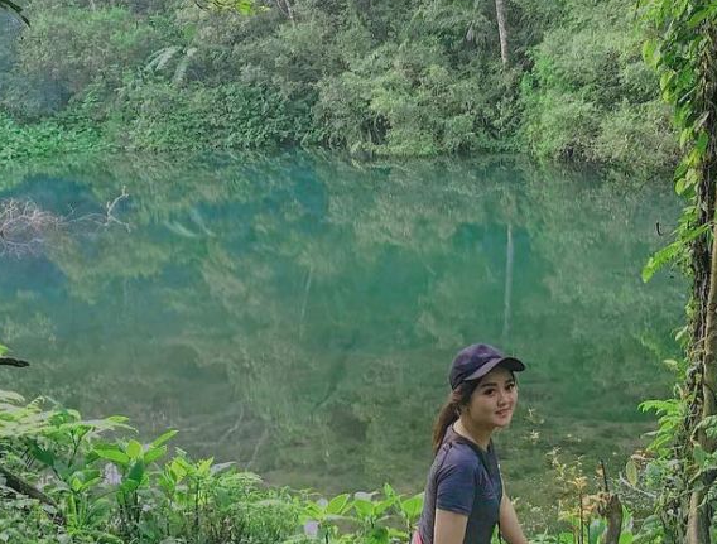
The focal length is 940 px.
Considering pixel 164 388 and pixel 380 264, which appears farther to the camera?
pixel 380 264

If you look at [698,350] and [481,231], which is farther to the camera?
[481,231]

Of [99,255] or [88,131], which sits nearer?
[99,255]

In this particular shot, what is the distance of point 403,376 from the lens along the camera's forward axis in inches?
423

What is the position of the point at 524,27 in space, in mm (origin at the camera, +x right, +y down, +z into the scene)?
(5168, -7601, 28948)

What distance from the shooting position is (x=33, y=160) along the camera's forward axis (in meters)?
33.7

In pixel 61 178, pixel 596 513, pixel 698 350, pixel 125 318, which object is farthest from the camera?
pixel 61 178

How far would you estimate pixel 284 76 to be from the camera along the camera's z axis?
34.1 metres

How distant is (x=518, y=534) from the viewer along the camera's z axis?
306cm

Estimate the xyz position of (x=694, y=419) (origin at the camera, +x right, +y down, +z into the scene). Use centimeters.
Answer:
(135, 59, 365)

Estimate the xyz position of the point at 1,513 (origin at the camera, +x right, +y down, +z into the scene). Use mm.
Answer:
(-1362, 928, 3696)

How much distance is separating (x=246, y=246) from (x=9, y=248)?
4.68 metres

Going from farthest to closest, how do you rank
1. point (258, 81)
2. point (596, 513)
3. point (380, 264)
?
point (258, 81)
point (380, 264)
point (596, 513)

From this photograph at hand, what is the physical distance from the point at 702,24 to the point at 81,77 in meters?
37.1

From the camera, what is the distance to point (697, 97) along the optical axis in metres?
3.60

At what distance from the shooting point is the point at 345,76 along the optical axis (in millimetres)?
31048

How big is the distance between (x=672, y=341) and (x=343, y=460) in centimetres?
479

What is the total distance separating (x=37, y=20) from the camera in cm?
3604

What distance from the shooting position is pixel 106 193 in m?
26.1

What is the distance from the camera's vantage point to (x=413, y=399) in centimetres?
988

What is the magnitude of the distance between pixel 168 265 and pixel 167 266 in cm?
10

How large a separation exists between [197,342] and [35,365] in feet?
6.78

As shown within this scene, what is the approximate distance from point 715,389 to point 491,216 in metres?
17.0
